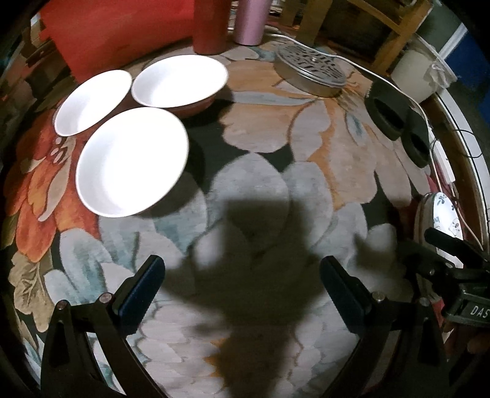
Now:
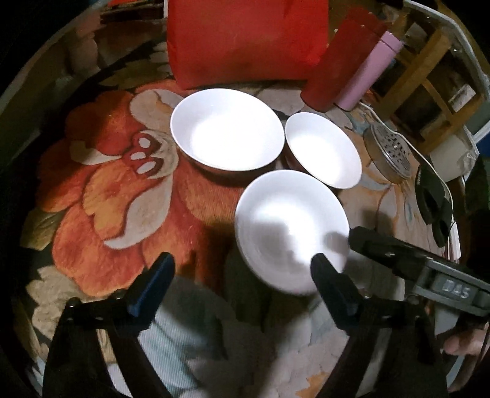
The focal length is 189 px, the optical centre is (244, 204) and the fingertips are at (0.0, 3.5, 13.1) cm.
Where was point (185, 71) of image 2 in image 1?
[79, 75]
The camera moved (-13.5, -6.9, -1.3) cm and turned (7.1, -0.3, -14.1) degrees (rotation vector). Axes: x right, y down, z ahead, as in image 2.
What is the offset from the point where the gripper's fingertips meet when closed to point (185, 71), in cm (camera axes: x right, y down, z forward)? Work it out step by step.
In image 1: (79, 75)
Lens distortion: too large to triangulate
Estimated depth ≈ 21.4 cm
Right of the camera ≈ -8.6 cm
Down from the camera ≈ -19.2 cm
From the fingertips = (right, down, depth) - fingertips = (-8.6, -19.2, 21.4) - (0.0, 3.5, 13.1) = (-8.6, -22.7, 8.3) cm
Is that point where the fingertips would close? no
